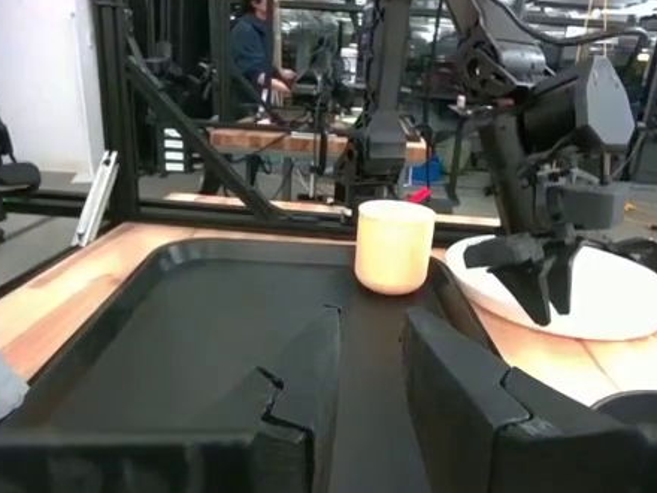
When you look at this picture and think about how far things are from the camera, which would you say is nearer, the spot at pixel (642, 395) or the spot at pixel (514, 165)?
Answer:
The spot at pixel (642, 395).
In the actual world, the spot at pixel (17, 64) is how far from the spot at pixel (514, 165) in cm?
Answer:
452.1 centimeters.
Which one's further back, the spot at pixel (273, 335) or the spot at pixel (156, 374)?
Answer:
The spot at pixel (273, 335).
Checking: how far is the spot at pixel (456, 366) from my camera right now in cm?
Answer:
7.4 centimeters.
Could you estimate how far the spot at pixel (238, 47) is from the camera in cm?
Answer:
235.2 centimeters.
Give me the direct distance from the spot at pixel (642, 395) to the spot at pixel (238, 47). I need it in cm.
Answer:
240.5 centimeters.
Next, the distance between the spot at pixel (156, 374) and the spot at pixel (273, 335). I need it in cm.
Answer:
11.1 centimeters.
